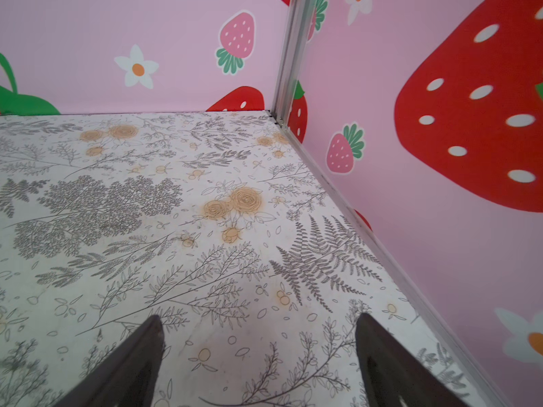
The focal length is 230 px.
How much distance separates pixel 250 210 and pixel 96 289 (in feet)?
0.54

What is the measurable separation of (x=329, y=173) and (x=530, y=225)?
0.25m

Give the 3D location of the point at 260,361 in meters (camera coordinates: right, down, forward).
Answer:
(-0.009, 0.114, 0.178)

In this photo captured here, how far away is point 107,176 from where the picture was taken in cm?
26.8

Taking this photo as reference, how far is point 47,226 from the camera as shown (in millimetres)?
211

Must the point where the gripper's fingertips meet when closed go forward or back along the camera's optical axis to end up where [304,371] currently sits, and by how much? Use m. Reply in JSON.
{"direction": "forward", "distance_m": 0.085}

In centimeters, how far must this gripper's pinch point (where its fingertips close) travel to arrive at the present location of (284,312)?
12.0

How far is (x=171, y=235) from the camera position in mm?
233

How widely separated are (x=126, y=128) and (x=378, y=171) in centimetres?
38.0

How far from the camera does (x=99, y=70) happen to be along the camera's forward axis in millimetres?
348

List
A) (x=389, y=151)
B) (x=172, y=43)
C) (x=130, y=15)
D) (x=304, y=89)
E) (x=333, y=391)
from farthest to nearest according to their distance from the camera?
(x=304, y=89), (x=172, y=43), (x=130, y=15), (x=389, y=151), (x=333, y=391)

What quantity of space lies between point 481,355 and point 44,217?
454 millimetres

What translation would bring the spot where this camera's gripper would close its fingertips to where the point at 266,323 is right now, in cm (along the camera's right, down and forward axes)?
(0.2, 4.7, 10.2)

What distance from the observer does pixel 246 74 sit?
1.471ft

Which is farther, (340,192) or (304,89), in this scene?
(304,89)

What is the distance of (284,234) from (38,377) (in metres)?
0.22

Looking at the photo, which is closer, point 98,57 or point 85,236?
point 85,236

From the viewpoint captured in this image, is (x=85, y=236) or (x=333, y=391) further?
(x=85, y=236)

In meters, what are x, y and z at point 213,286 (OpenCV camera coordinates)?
(-0.053, 0.071, 0.208)

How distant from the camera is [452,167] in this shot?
0.24m

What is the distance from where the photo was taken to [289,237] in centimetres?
26.3

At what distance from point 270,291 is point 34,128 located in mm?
385

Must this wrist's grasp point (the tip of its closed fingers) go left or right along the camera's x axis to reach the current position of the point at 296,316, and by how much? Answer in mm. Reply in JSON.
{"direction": "right", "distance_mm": 28}

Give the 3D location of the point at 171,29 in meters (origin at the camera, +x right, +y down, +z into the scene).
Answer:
(-0.163, -0.264, 0.355)

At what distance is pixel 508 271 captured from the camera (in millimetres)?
217

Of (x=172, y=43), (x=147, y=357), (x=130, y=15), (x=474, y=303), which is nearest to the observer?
(x=147, y=357)

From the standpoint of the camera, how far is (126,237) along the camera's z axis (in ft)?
0.73
